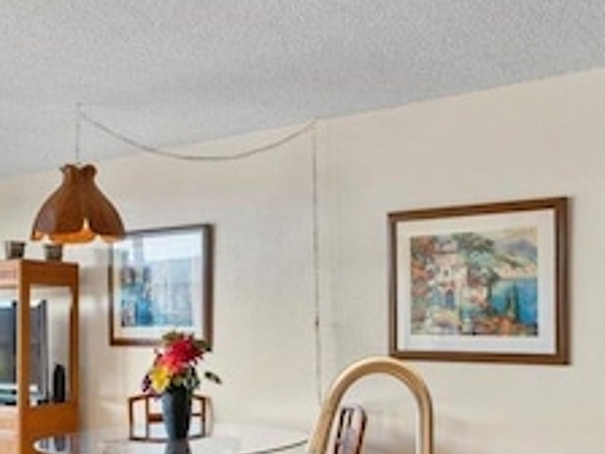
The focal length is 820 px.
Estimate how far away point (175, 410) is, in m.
3.562
